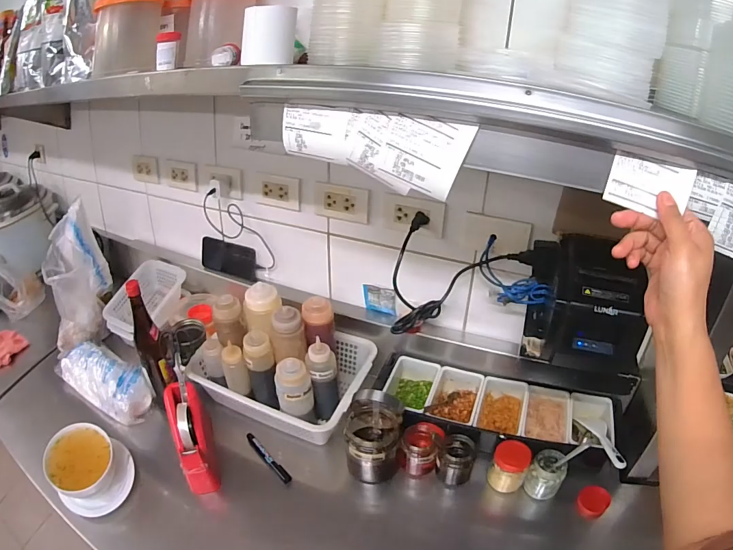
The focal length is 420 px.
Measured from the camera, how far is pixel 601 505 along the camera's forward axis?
0.604 meters

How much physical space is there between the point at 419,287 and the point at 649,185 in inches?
21.62

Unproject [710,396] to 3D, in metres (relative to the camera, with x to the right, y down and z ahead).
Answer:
(0.267, 0.105, 0.244)

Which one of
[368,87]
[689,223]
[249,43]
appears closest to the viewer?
[689,223]

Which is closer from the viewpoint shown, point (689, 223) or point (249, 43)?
point (689, 223)

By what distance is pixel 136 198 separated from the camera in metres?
1.092

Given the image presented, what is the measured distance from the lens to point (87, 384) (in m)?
0.770

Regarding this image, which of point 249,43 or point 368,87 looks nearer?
point 368,87

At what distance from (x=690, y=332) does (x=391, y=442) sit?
52.2cm

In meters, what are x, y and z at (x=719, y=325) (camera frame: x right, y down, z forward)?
(0.486, 0.082, 0.436)

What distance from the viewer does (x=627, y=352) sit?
0.494 metres

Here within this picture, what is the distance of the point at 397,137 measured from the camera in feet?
1.274

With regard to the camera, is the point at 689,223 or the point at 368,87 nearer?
the point at 689,223

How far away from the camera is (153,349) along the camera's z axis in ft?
2.454

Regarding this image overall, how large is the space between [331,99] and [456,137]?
134 mm

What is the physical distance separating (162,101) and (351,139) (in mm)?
753

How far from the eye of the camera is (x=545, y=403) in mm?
749

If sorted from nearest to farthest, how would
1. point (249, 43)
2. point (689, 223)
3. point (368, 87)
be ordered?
point (689, 223) → point (368, 87) → point (249, 43)

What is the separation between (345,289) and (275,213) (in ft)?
0.728

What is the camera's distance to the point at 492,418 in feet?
2.528

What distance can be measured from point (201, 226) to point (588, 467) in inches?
39.73

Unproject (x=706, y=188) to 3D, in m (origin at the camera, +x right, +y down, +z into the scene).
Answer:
(0.305, -0.077, 0.286)

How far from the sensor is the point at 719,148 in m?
0.263
